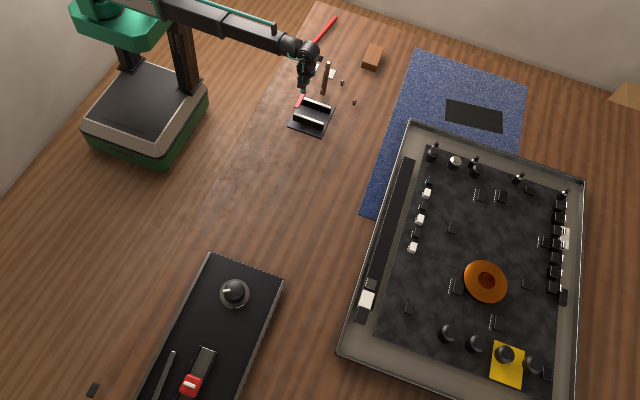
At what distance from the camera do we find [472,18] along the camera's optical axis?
10.206 feet

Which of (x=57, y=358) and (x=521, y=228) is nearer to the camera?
(x=521, y=228)

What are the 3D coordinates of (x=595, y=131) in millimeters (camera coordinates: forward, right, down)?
(1981, 1223, -304)

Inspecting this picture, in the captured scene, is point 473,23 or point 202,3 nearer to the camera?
point 202,3

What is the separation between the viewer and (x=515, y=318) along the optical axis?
147.5 centimetres

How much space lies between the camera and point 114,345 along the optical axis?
2007 millimetres

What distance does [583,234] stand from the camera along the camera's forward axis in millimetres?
1658

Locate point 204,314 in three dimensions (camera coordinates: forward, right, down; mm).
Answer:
(1372, -355, 352)

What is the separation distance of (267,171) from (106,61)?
167.1cm

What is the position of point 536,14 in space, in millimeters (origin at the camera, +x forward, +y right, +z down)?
(2940, 1427, -1223)

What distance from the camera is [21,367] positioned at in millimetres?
1920

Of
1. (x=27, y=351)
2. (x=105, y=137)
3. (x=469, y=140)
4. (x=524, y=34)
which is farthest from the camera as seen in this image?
(x=524, y=34)

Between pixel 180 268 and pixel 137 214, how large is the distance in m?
1.01

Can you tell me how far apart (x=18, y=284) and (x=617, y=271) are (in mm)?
2549

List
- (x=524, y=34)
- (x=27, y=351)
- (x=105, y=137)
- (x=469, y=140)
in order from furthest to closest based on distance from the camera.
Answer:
(x=524, y=34), (x=105, y=137), (x=27, y=351), (x=469, y=140)

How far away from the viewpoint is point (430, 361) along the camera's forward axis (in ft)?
4.58

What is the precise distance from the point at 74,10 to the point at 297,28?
1633mm

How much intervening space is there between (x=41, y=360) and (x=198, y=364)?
3.605 ft

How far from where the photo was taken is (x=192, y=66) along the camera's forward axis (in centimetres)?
230.8

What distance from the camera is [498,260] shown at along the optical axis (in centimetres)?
157.0

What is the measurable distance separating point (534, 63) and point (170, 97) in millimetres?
2544

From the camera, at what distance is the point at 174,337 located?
1329 mm

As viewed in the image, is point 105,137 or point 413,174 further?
point 105,137
